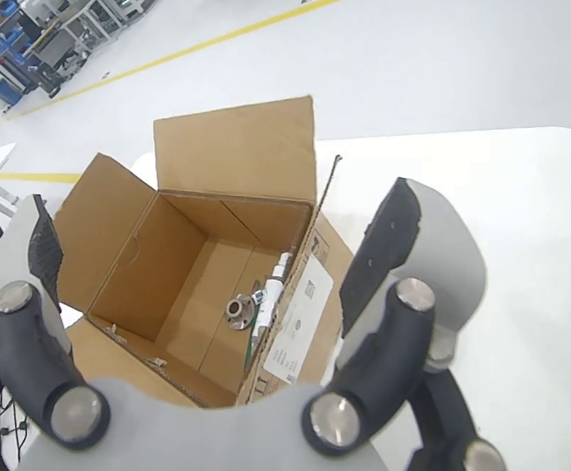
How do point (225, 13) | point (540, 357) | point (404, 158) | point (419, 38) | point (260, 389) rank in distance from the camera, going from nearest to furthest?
point (260, 389)
point (540, 357)
point (404, 158)
point (419, 38)
point (225, 13)

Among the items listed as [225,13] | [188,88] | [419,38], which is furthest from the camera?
[225,13]

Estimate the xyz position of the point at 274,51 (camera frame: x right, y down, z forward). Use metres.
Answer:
(-0.069, -1.222, 2.155)

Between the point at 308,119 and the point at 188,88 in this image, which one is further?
the point at 188,88

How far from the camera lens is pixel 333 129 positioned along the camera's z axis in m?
1.593

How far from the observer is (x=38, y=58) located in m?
4.384

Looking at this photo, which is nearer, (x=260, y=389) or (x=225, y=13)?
(x=260, y=389)

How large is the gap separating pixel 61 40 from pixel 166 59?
308.9cm

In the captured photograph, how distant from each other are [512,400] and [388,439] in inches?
5.09

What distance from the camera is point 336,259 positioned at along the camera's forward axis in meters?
0.434

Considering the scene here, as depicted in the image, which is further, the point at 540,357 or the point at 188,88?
the point at 188,88

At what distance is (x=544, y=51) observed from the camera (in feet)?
4.270

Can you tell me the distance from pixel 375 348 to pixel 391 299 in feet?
0.034

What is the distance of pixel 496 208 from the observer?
47.6 cm

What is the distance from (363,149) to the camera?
61.5 cm

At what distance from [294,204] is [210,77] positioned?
236.0cm

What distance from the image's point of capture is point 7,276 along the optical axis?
77 mm

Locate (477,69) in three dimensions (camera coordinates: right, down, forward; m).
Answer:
(0.763, -0.652, 1.395)

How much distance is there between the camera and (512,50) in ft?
4.474

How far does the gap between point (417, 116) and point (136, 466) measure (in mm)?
1557

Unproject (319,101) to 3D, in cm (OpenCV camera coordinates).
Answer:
(16.8, -67.3, 171.6)

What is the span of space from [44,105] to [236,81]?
158.51 inches

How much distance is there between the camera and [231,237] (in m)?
0.617
